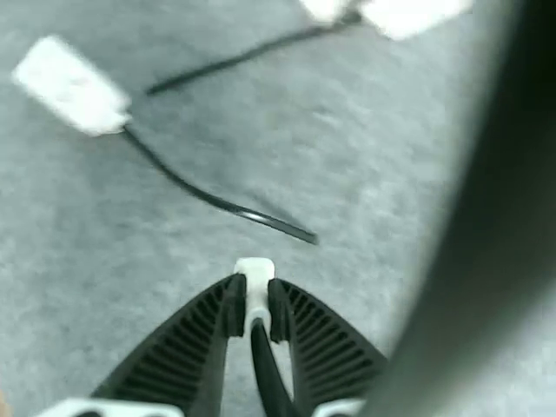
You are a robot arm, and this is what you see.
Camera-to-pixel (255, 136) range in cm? 21.7 centimeters
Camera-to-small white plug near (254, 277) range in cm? 13.2 centimeters
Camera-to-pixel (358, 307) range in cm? 21.6 centimeters
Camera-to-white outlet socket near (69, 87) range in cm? 21.5 centimeters
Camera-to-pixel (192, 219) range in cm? 21.5 centimeters
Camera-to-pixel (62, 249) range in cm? 21.4 centimeters
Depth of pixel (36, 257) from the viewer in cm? 21.3 centimeters
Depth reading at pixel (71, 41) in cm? 21.6 centimeters
